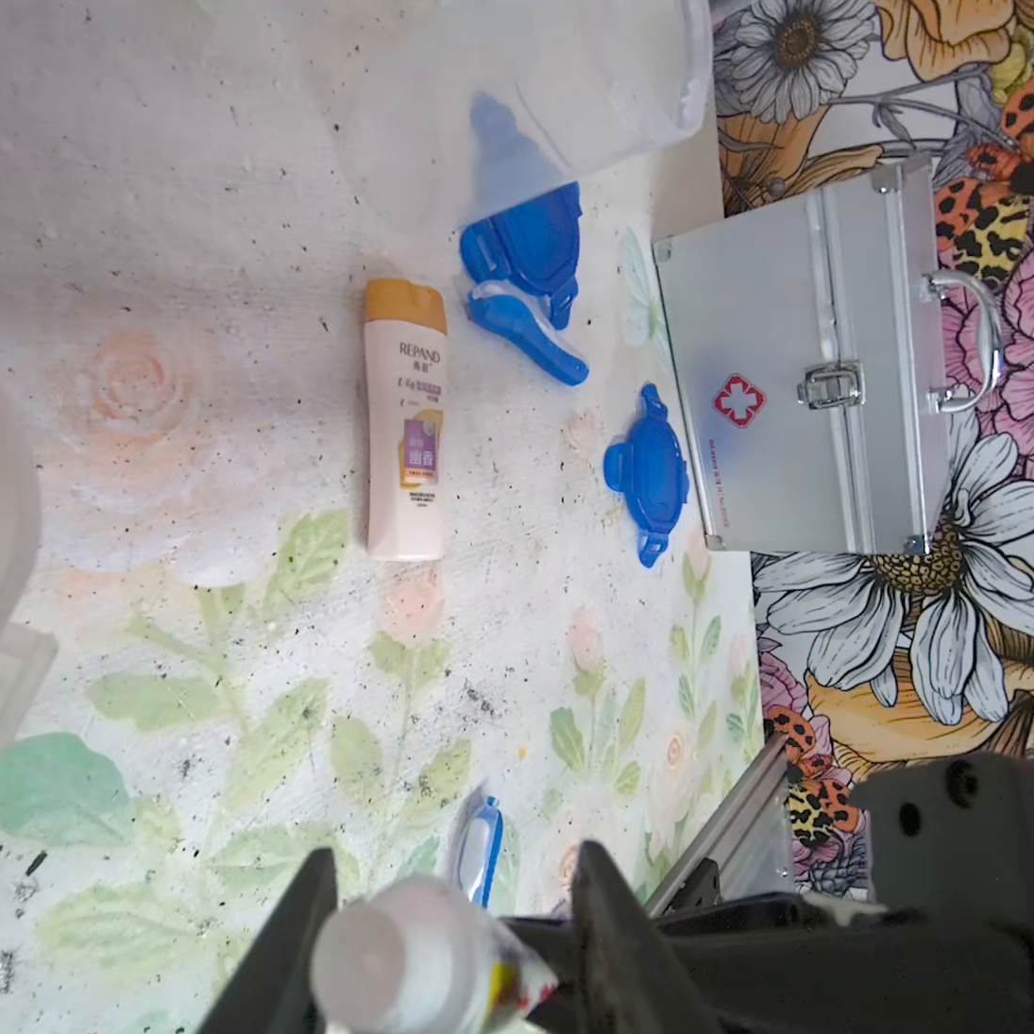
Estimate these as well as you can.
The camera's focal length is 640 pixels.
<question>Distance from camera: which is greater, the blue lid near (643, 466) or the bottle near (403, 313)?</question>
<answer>the blue lid</answer>
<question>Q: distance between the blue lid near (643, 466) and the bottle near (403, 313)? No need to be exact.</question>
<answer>around 25 centimetres</answer>
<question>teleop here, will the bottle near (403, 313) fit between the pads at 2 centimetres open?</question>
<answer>no</answer>
